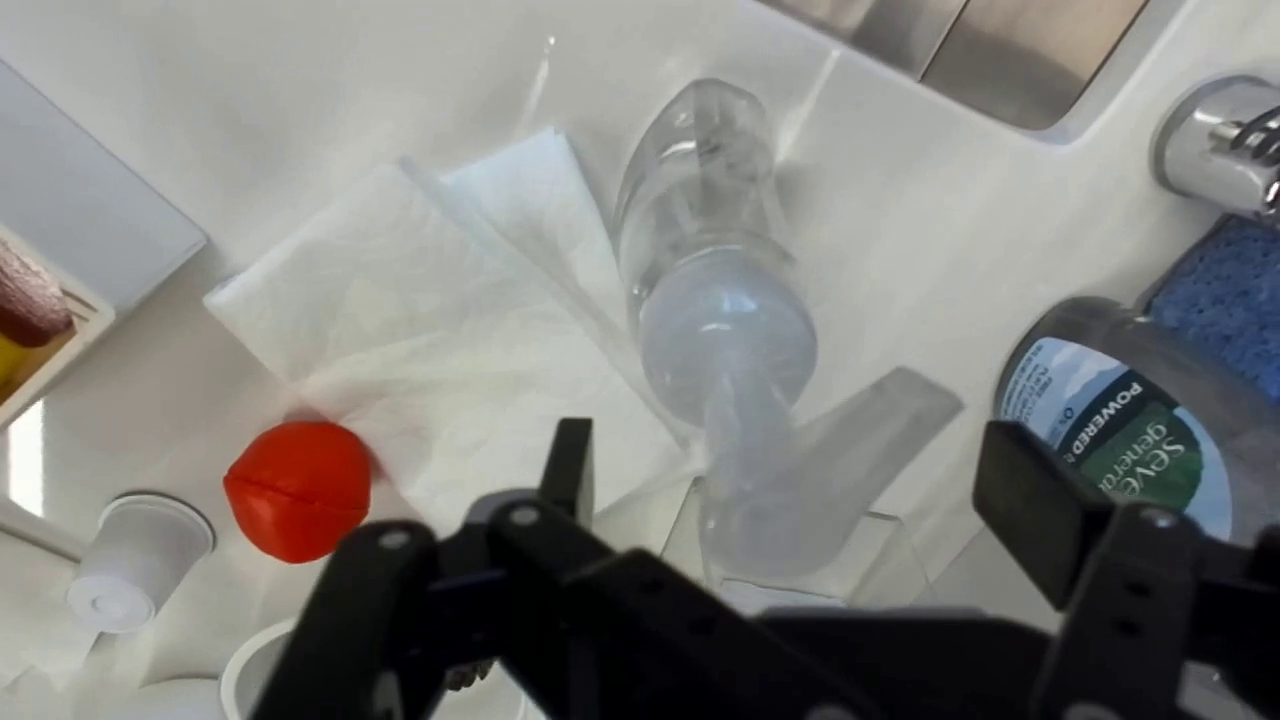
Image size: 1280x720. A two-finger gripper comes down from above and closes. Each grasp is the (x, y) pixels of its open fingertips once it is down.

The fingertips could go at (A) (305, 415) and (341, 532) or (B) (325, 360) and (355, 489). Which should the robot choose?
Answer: A

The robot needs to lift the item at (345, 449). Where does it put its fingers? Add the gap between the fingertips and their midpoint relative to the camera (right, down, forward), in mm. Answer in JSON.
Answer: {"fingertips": [[217, 437], [393, 510]], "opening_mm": 79, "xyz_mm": [-148, 49, 323]}

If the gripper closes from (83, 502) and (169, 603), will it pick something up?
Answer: Yes

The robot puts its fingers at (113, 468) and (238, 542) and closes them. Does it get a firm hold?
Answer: No

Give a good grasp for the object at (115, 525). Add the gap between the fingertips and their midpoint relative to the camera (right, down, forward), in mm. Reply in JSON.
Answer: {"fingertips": [[76, 523], [207, 581]], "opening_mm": 61, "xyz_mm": [-238, 90, 348]}

